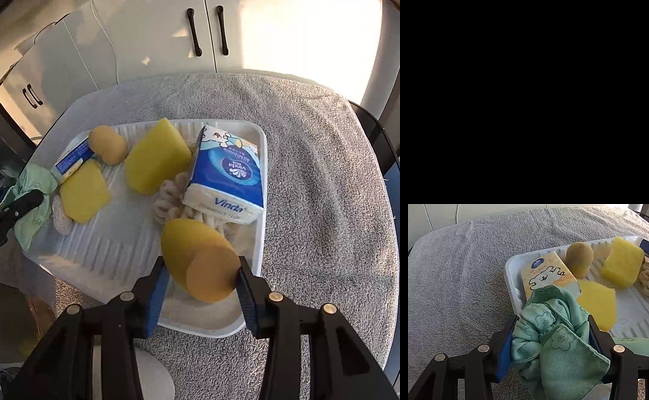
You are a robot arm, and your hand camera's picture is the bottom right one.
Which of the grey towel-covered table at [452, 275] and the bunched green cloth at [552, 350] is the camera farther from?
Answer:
grey towel-covered table
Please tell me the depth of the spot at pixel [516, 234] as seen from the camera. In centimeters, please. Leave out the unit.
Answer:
28.3
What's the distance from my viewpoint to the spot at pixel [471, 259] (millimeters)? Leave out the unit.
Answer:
247
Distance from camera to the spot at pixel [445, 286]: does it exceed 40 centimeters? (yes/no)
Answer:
No
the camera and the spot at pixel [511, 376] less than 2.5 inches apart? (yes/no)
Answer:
No
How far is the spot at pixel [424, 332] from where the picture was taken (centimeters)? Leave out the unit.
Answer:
17.4
